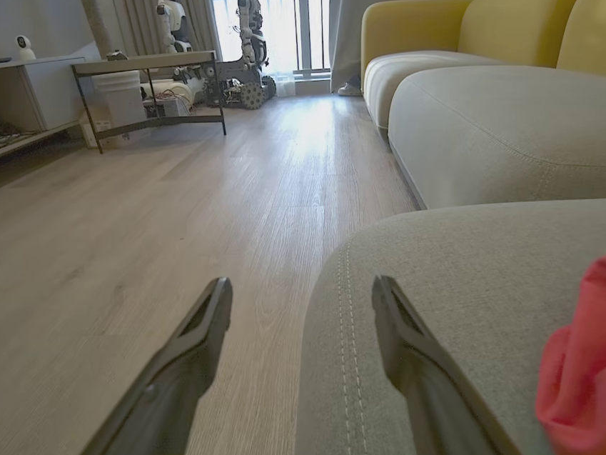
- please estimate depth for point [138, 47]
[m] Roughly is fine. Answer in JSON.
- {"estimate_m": 3.2}
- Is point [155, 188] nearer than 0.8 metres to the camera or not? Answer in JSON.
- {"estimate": false}
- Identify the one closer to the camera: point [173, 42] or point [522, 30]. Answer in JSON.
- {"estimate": "point [522, 30]"}
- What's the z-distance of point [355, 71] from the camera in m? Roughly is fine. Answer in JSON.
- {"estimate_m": 3.1}
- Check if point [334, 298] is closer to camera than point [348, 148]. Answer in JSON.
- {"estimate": true}
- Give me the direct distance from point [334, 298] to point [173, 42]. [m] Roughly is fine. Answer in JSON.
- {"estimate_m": 3.3}
